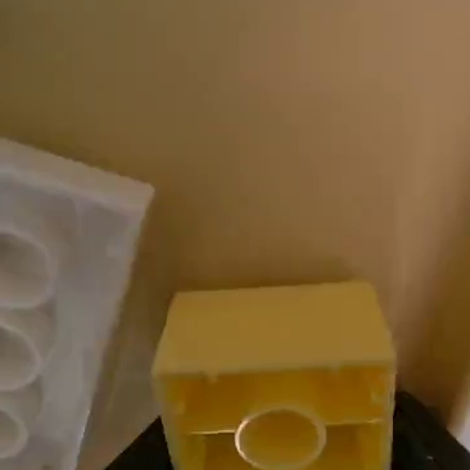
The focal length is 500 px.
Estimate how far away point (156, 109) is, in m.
0.074
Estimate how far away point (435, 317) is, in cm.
9.0
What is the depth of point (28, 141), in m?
0.076
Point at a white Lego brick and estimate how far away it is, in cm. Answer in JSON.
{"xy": [8, 315], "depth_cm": 7.6}
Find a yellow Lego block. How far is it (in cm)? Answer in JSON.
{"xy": [278, 330], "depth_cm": 7.2}
